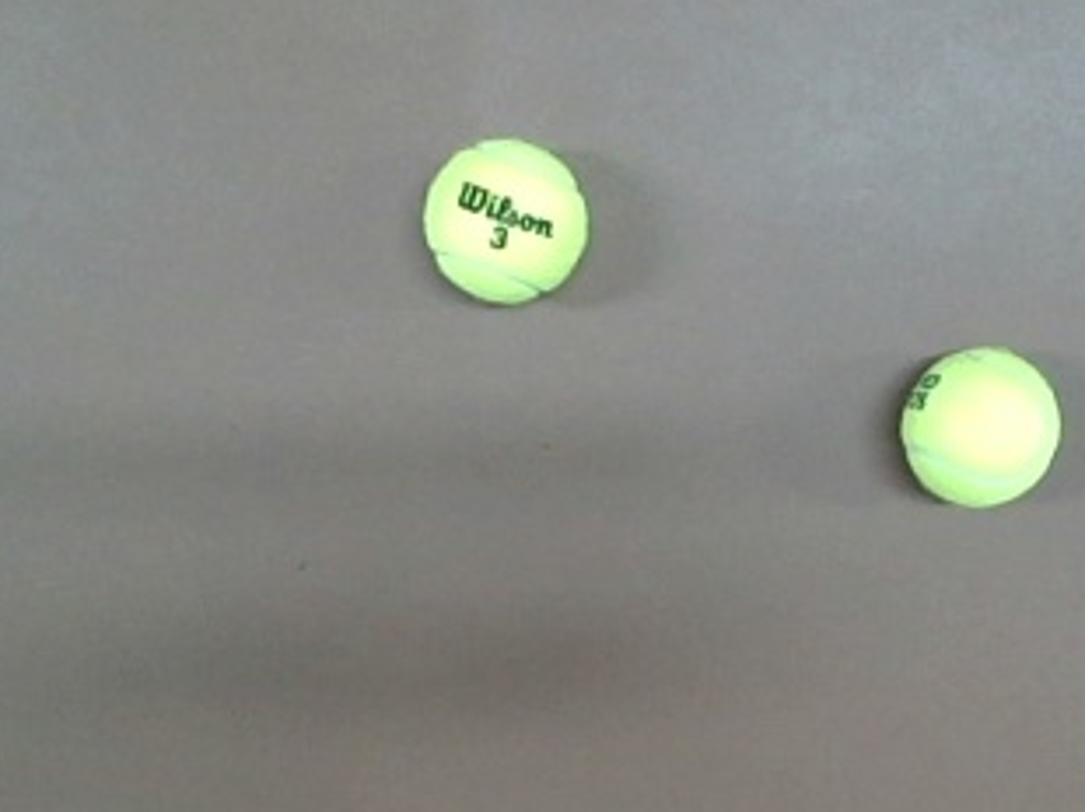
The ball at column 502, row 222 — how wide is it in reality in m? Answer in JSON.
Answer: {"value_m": 0.066}
